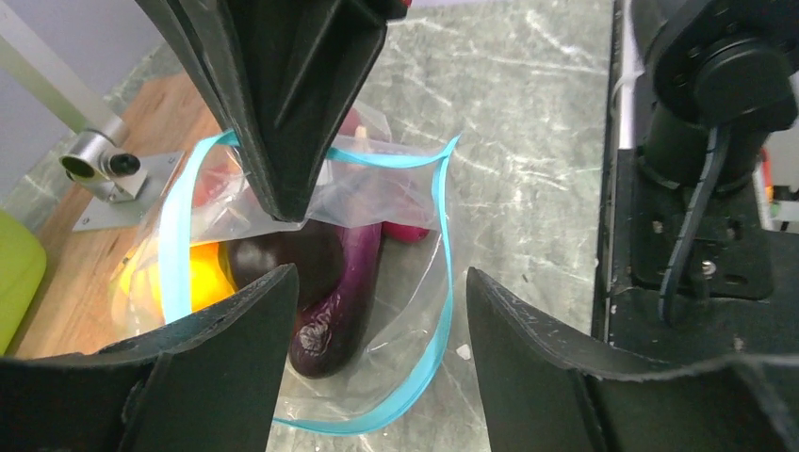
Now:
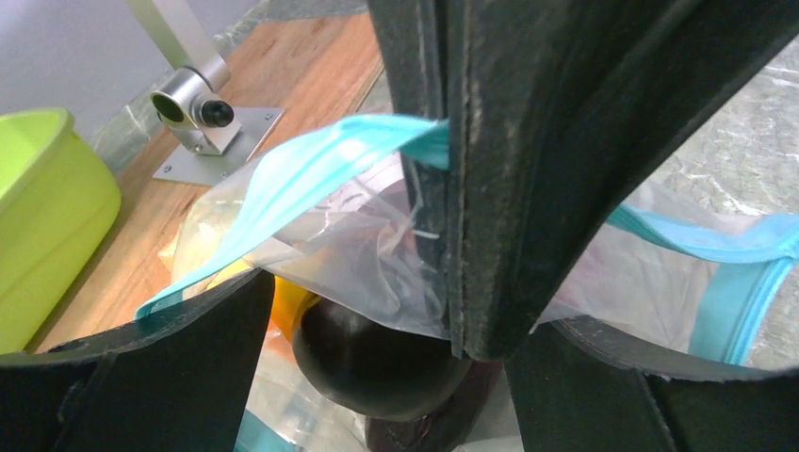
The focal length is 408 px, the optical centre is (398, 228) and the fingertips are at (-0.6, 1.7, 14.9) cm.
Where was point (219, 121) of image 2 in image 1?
[127, 170]
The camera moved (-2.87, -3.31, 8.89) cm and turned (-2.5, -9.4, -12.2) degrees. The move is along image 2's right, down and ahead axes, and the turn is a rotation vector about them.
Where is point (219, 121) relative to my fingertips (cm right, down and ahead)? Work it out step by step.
In image 1: (127, 170)
Lens distortion: small, but the shift is too small to rely on once the turn is undone
Estimated depth ≈ 33.7 cm
Right of the camera ≈ -14.9 cm
Down from the camera ≈ -9.0 cm
Offset = (right, down, depth) − fingertips = (-14.9, -9.0, 33.7) − (-0.6, 1.7, 14.9) = (-14.3, -10.7, 18.8) cm
If I closed now, would that point be between the fingertips? no
